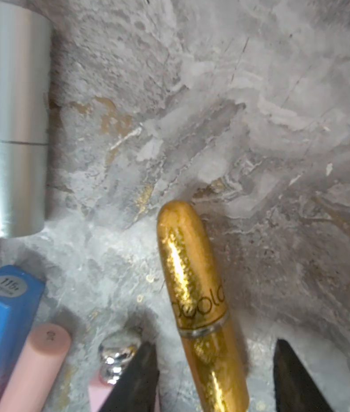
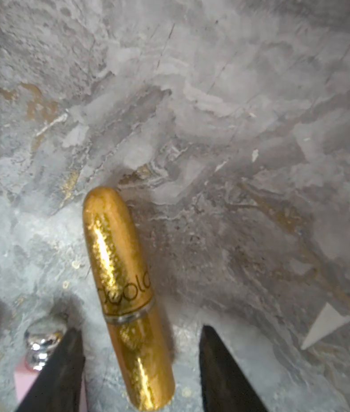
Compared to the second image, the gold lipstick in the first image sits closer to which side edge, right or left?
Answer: right
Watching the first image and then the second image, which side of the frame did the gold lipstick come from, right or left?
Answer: right
